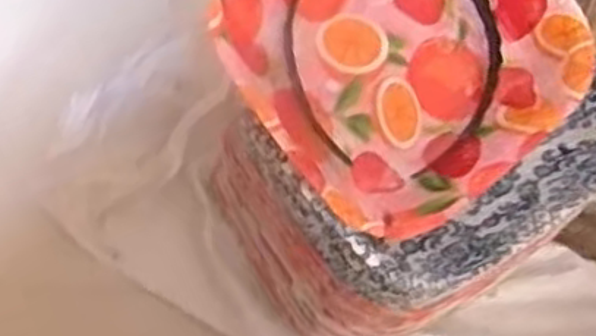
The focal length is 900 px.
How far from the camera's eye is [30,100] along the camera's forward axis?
0.658m

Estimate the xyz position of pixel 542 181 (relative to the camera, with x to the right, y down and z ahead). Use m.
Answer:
(0.127, 0.007, 0.508)

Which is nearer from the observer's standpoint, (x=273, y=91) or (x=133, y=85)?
(x=273, y=91)

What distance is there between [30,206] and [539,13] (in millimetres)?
363

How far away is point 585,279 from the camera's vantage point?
668 mm

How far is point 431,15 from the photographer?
52.5 cm

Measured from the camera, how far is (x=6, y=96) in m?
0.658

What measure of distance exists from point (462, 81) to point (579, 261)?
212 millimetres

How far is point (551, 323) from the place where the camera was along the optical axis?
0.656 metres

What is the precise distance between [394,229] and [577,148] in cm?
11.6

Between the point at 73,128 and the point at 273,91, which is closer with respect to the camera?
the point at 273,91

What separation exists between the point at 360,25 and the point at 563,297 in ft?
0.884

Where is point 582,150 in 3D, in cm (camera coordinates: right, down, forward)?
(14.9, -1.0, 51.5)

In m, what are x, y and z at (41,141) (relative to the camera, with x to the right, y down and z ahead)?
(-0.192, -0.020, 0.652)

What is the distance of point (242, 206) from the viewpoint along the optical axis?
1.848 ft

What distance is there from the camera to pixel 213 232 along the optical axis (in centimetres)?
62.0

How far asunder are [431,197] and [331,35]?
103mm

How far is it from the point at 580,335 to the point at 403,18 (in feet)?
0.898

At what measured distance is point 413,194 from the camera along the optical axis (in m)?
0.496

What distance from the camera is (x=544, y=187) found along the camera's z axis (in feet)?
1.655

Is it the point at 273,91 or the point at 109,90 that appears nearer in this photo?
the point at 273,91
